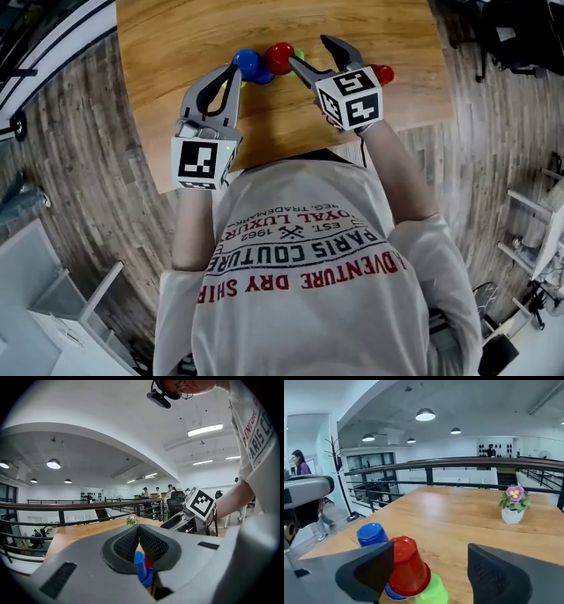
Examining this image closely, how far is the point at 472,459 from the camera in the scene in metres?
0.821

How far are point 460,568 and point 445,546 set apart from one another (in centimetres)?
8.6

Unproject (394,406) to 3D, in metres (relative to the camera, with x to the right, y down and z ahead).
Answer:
(-1.159, -3.300, 3.419)

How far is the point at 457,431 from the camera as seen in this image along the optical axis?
4750 mm

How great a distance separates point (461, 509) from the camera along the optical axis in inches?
19.61

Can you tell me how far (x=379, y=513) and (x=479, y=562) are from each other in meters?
0.560

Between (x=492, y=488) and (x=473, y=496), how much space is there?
33.7cm

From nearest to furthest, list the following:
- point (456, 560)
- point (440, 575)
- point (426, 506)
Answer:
point (440, 575), point (456, 560), point (426, 506)

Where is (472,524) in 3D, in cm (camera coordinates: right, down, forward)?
(18.8, 12.6, 38.1)

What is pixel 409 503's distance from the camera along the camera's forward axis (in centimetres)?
63.9

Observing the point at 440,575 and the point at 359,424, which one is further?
the point at 359,424

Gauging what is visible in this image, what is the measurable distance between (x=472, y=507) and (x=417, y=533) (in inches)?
12.13

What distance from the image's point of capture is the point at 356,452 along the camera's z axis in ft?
15.443

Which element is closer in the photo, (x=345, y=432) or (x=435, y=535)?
(x=435, y=535)

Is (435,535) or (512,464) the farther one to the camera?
(512,464)

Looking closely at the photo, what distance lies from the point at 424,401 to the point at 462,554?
15.218 feet

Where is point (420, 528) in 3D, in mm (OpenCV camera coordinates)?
(-17, 142, 400)

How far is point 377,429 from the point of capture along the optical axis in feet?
15.762

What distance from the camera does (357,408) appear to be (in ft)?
4.824

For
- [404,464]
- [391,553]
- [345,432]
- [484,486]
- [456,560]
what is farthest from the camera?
[345,432]

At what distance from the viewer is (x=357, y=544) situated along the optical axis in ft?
1.085

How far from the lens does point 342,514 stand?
2.337 meters

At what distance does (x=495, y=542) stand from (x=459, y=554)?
12.7cm
